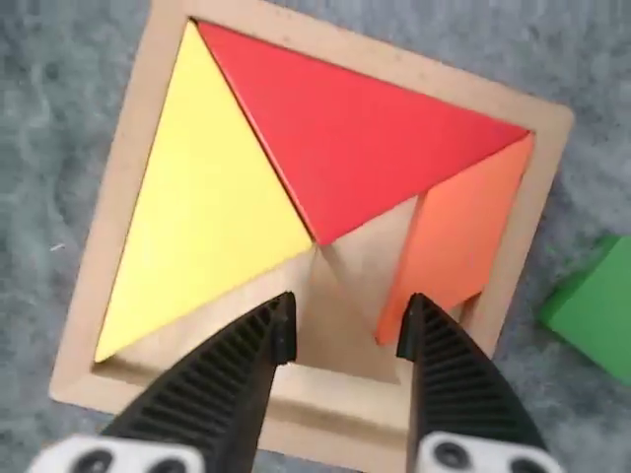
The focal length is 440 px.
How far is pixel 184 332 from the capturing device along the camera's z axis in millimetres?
134

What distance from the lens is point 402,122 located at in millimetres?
129

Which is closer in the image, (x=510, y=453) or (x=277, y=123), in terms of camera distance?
(x=510, y=453)

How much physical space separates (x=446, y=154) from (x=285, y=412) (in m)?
0.092

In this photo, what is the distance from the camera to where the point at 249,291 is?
0.441ft

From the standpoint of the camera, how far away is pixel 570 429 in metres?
0.151

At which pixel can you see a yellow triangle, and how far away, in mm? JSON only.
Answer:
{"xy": [198, 197], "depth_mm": 126}

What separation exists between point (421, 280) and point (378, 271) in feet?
0.043

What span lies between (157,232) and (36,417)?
70 mm

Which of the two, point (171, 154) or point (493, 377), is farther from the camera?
point (171, 154)

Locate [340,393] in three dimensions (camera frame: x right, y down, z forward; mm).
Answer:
(5, 49, 141)

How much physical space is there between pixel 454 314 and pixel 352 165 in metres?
0.058

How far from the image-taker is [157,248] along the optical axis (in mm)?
126

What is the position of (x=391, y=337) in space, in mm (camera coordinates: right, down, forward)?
(20, 31, 136)

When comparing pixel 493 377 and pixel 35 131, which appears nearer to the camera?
pixel 493 377

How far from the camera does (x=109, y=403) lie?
0.129 meters

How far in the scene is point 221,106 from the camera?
0.124 metres

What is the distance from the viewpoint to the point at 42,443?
0.446 ft

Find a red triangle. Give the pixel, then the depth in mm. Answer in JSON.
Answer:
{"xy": [345, 129], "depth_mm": 128}
